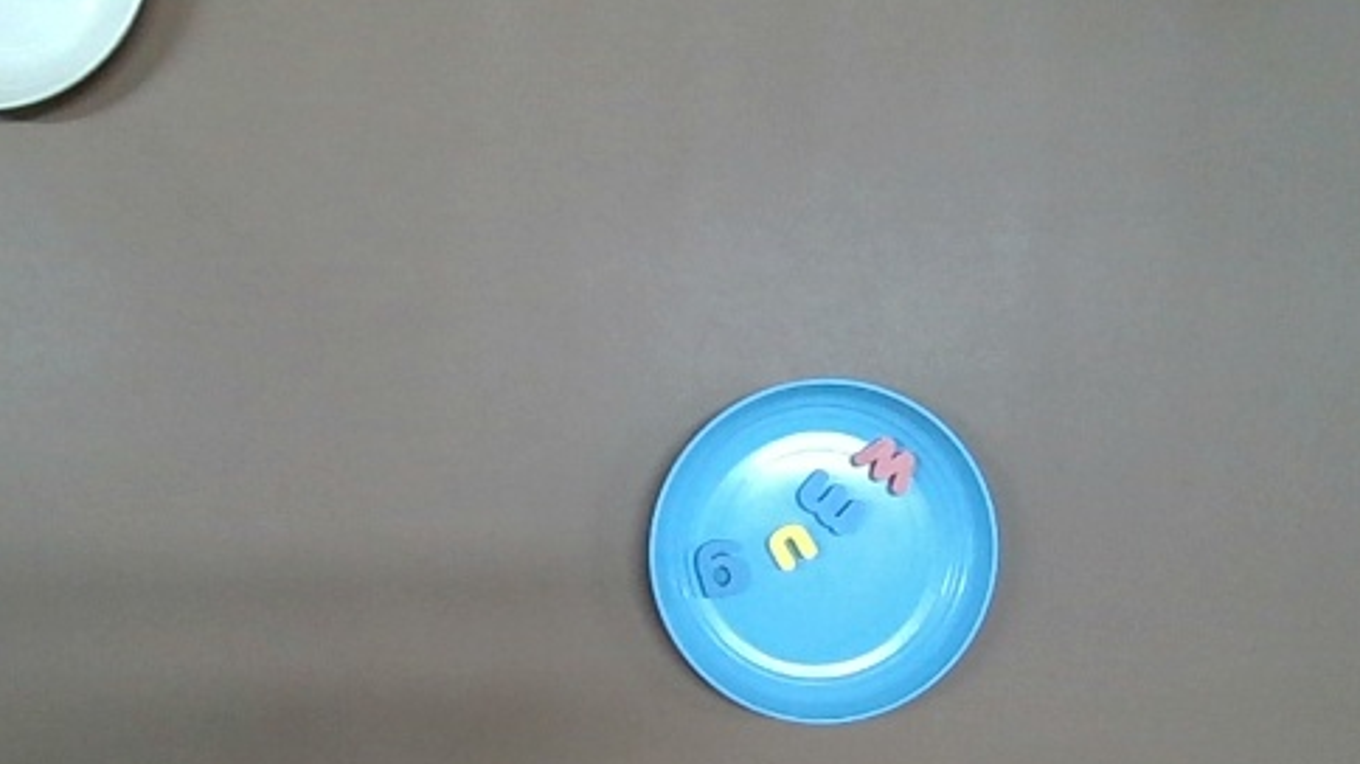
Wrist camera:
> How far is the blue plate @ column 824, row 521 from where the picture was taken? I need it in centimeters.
62.9
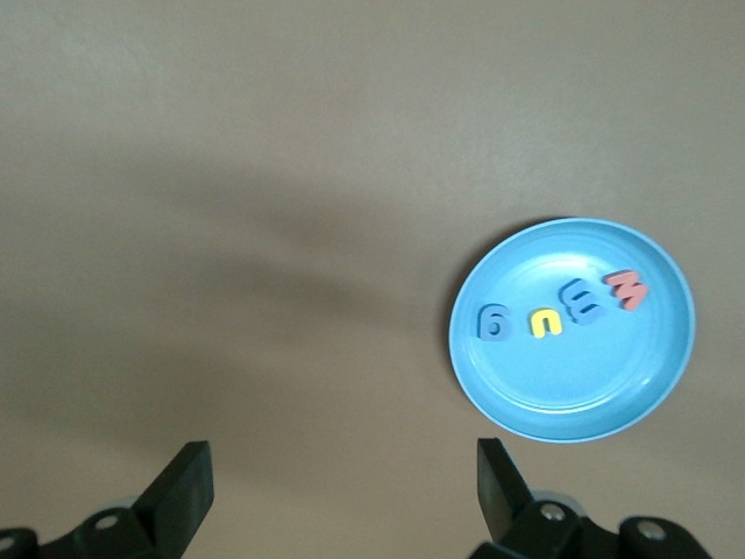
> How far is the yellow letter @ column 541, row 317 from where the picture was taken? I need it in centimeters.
38.0
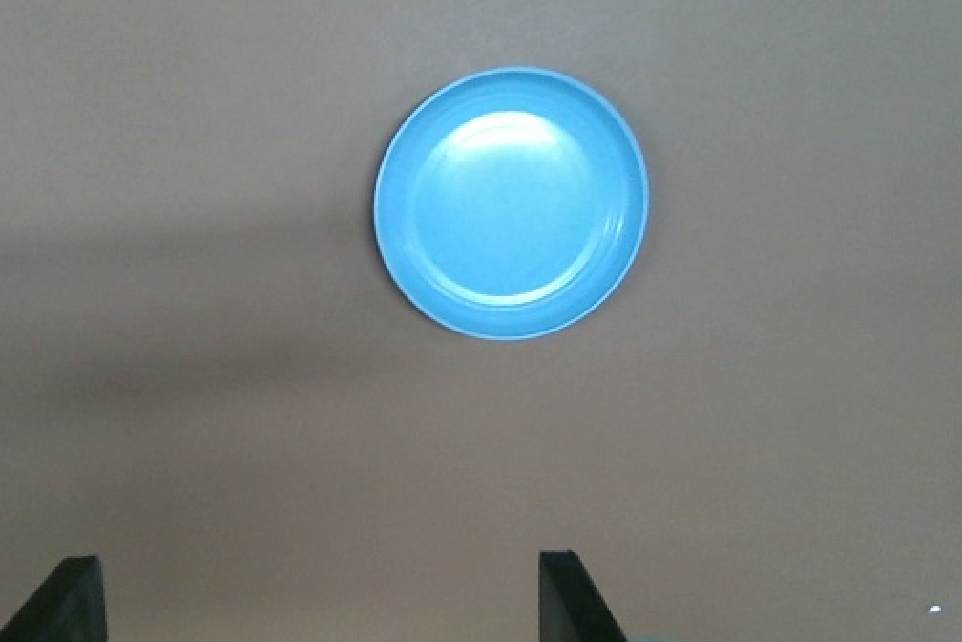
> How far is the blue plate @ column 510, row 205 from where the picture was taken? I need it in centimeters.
54.5
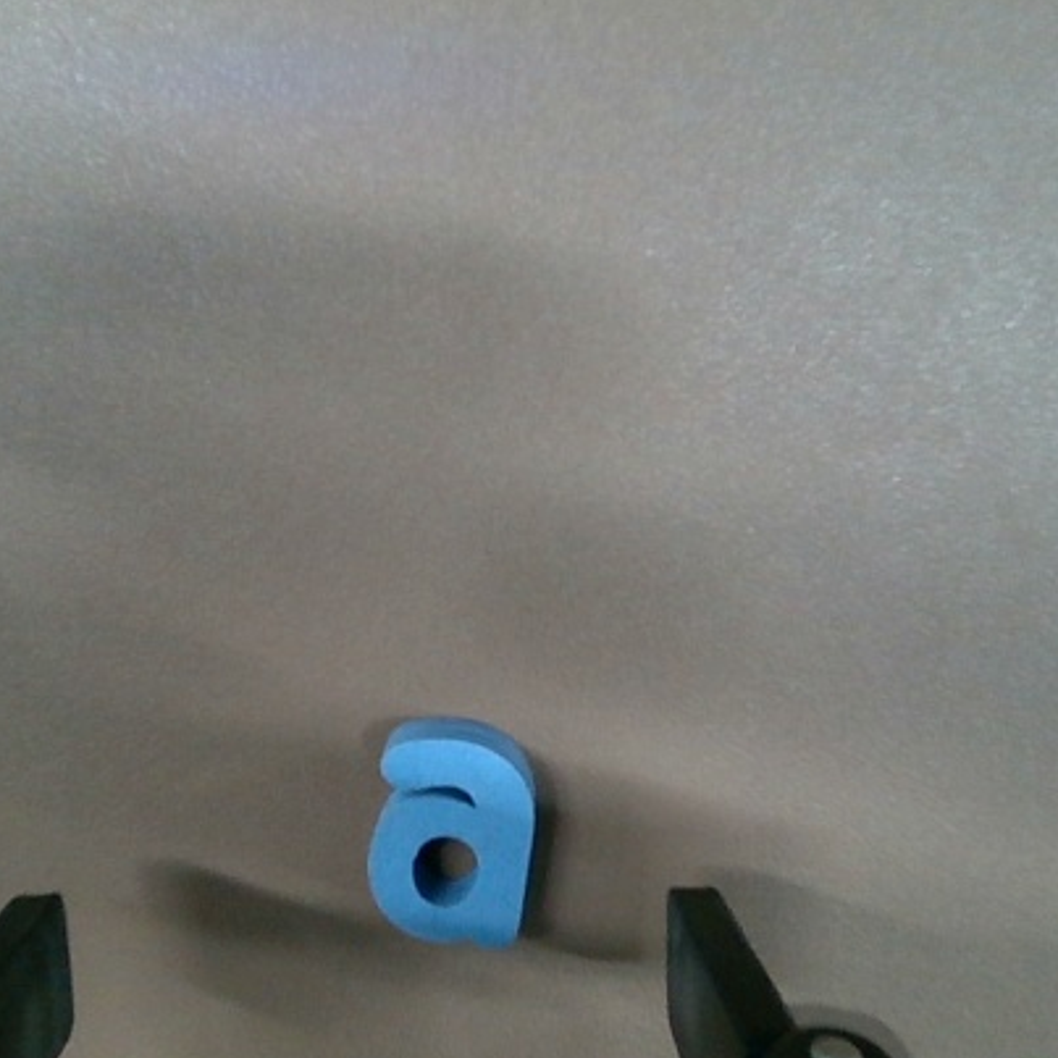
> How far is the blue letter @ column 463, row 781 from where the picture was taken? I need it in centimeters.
14.4
